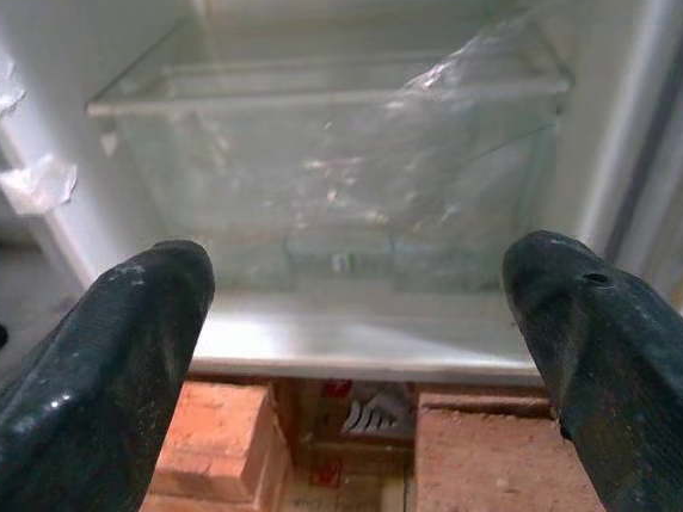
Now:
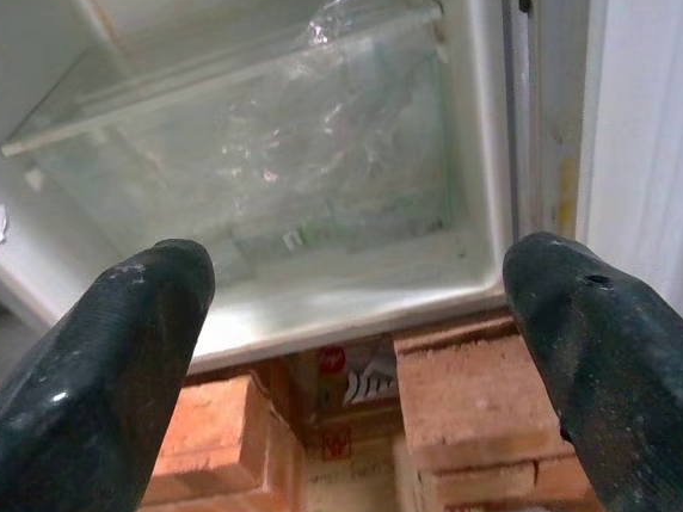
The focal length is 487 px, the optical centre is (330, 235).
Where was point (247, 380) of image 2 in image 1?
[263, 392]
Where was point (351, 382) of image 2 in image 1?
[353, 410]
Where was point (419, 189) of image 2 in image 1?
[485, 247]
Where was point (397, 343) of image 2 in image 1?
[423, 395]
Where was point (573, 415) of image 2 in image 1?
on the gripper
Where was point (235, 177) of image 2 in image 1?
[306, 191]
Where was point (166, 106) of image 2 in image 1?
[262, 107]
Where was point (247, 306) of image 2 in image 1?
[281, 318]
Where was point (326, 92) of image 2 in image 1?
[426, 133]
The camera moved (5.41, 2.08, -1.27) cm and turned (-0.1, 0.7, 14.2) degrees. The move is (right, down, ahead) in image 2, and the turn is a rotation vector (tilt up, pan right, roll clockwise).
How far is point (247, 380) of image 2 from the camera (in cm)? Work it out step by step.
In image 1: (263, 392)
Lens distortion: small
Corrected for the turn = (263, 392) rotated by (0.1, -0.7, -14.2) degrees = (298, 404)
Parallax in x = 298 - 247 = 51 px
Pixels from centre = 298 - 330 = -32 px
Depth = (focal length · move right - pixels from centre · move ahead) / parallax = (487 · 5.41 - (-32) · (-1.27)) / 51 = (2634.67 - 40.64) / 51 = 2594.03 / 51 = 50.9 cm
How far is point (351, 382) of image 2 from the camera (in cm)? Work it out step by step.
In image 1: (353, 410)
Lens distortion: small
Corrected for the turn = (353, 410) rotated by (0.1, -0.7, -14.2) degrees = (389, 399)
Parallax in x = 389 - 351 = 38 px
Pixels from centre = 389 - 330 = 59 px
Depth = (focal length · move right - pixels from centre · move ahead) / parallax = (487 · 5.41 - 59 · (-1.27)) / 38 = (2634.67 - (-74.93)) / 38 = 2709.6 / 38 = 71.3 cm
